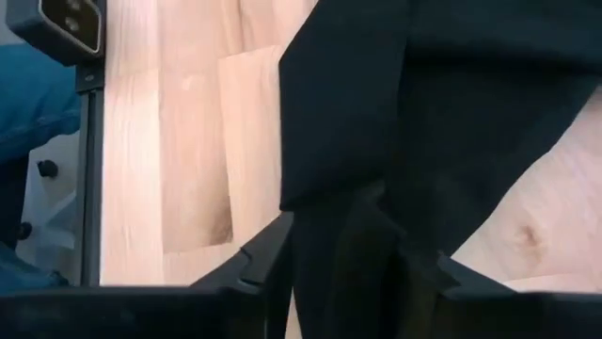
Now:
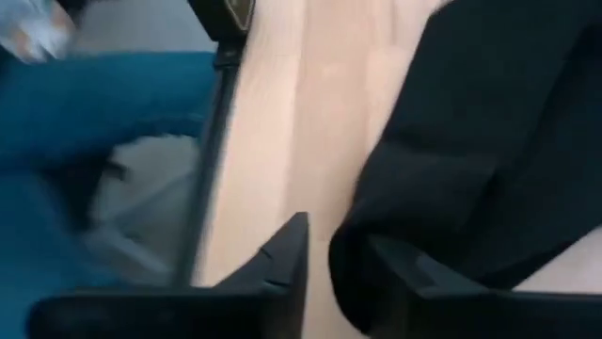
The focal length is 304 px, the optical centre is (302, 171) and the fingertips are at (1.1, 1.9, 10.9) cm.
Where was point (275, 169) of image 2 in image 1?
[151, 188]
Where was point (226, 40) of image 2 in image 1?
[82, 65]
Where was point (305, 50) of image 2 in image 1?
[162, 62]
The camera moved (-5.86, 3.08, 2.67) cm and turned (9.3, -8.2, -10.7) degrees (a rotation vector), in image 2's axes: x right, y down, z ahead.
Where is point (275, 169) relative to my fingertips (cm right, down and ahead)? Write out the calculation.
Same point in image 1: (151, 188)
Lens distortion: small
Without the rotation = (151, 188) rotated by (-9.3, 8.2, 10.7) degrees = (195, 212)
Shift in x = 195 − 275 = -80 px
Pixels from centre = 195 − 302 = -107 px
Depth = (focal length × move right − pixels from centre × move ahead) ÷ shift = (304 × (-5.86) − (-107) × 2.67) ÷ (-80) = (-1781.44 − (-285.69)) ÷ (-80) = -1495.75 ÷ (-80) = 18.7 cm
Right of the camera = (x − centre x) × depth ÷ focal length = (275 − 302) × 18.7 ÷ 304 = -1.7 cm
Down from the camera = (y − centre y) × depth ÷ focal length = (169 − 171) × 18.7 ÷ 304 = -0.1 cm
Offset = (right, down, depth) − fingertips = (-1.7, -0.1, 18.7) − (1.1, 1.9, 10.9) = (-2.8, -2.0, 7.8) cm
Between the fingers? no
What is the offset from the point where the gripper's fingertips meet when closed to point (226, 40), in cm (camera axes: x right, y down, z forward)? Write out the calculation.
Same point in image 1: (82, 65)
Lens distortion: small
Without the rotation = (82, 65) rotated by (-9.3, 8.2, 10.7) degrees = (166, 94)
Shift in x = 166 − 226 = -60 px
Pixels from centre = 166 − 302 = -136 px
Depth = (focal length × move right − pixels from centre × move ahead) ÷ shift = (304 × (-5.86) − (-136) × 2.67) ÷ (-60) = (-1781.44 − (-363.12)) ÷ (-60) = -1418.32 ÷ (-60) = 23.6 cm
Right of the camera = (x − centre x) × depth ÷ focal length = (226 − 302) × 23.6 ÷ 304 = -5.9 cm
Down from the camera = (y − centre y) × depth ÷ focal length = (40 − 171) × 23.6 ÷ 304 = -10.2 cm
Offset = (right, down, depth) − fingertips = (-5.9, -10.2, 23.6) − (1.1, 1.9, 10.9) = (-7.0, -12.1, 12.7) cm
Between the fingers? no
